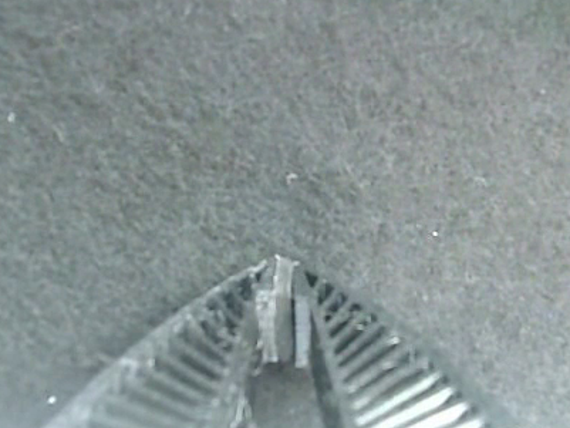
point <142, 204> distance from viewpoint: 5 in
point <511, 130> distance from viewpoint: 5 in
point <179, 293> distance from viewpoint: 5 in
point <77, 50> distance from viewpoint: 5 in
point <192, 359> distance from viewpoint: 4 in
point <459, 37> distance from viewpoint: 5 in
